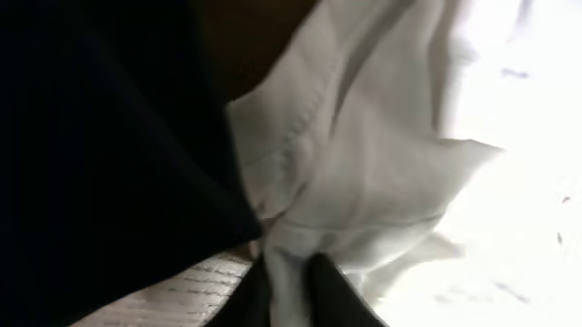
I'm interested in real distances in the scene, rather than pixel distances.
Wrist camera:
how far between the spot at (403, 207) and the spot at (232, 83)
Roughly is fine. Use a full sentence.
The distance from the spot at (403, 207) to the spot at (232, 83) is 3 inches.
Next, the distance between the spot at (346, 133) and the spot at (265, 112). Roughly is fine. Use a full sentence.
The real-world distance between the spot at (346, 133) and the spot at (265, 112) is approximately 1 inch.
Estimate the camera's range to the spot at (403, 207). Roughly is fine. Use a full sentence.
In camera coordinates, the spot at (403, 207) has a depth of 4 inches.
Quick one: depth of the spot at (265, 112)? Roughly is fine. Use a full sentence.
The camera's distance to the spot at (265, 112) comes out to 3 inches.
Depth to the spot at (346, 133), please. Roughly is fine. Tell me briefly.
The camera depth at the spot at (346, 133) is 4 inches.
Checking: how far is the spot at (386, 15) from my camera right now? Roughly is fine. Use a full sentence.
The distance between the lens and the spot at (386, 15) is 3 inches.
What's the camera depth reading for the spot at (232, 83)? Roughly is fine. Use a full sentence.
In this image, the depth of the spot at (232, 83) is roughly 3 inches.
